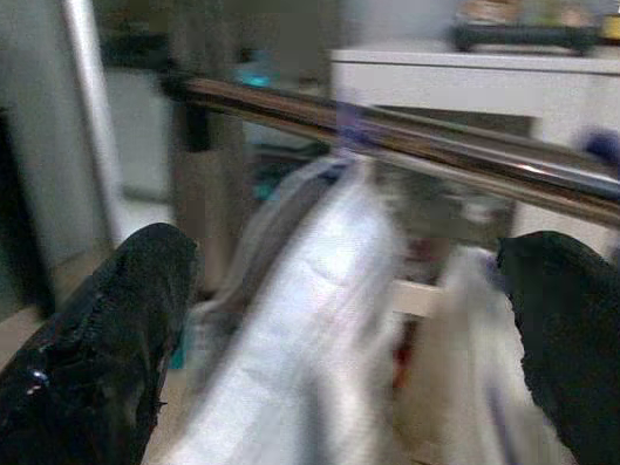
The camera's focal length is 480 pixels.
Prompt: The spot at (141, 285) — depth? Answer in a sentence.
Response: Seen from the camera, the spot at (141, 285) lies at a depth of 7.7 cm.

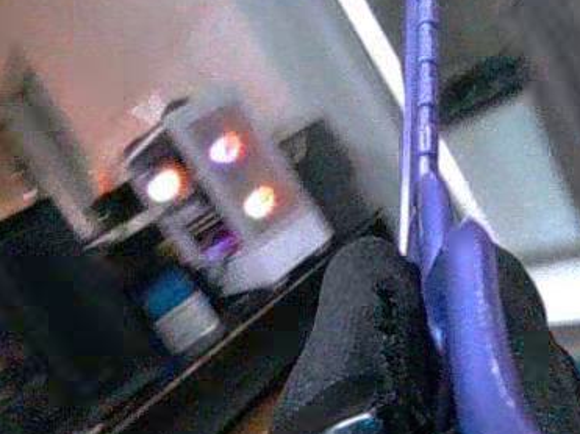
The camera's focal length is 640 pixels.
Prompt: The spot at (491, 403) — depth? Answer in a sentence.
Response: Seen from the camera, the spot at (491, 403) lies at a depth of 5.9 cm.

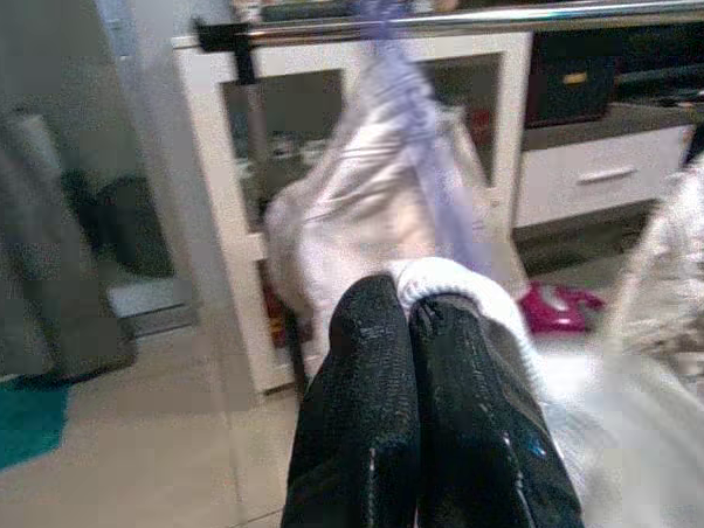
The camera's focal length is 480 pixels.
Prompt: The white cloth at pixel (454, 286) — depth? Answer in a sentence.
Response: Seen from the camera, the white cloth at pixel (454, 286) lies at a depth of 9.1 cm.

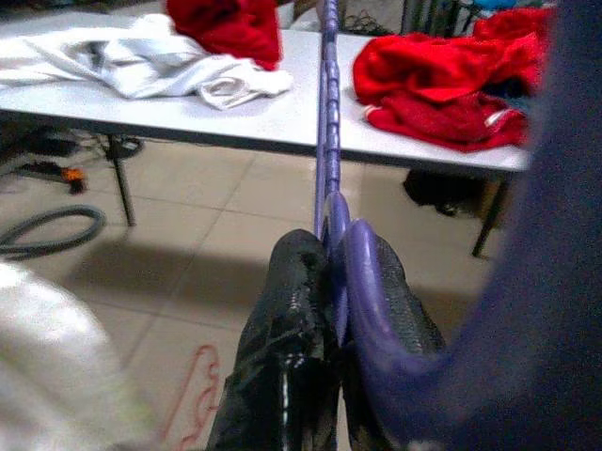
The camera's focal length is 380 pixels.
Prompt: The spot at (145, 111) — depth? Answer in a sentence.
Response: Seen from the camera, the spot at (145, 111) lies at a depth of 47.4 cm.

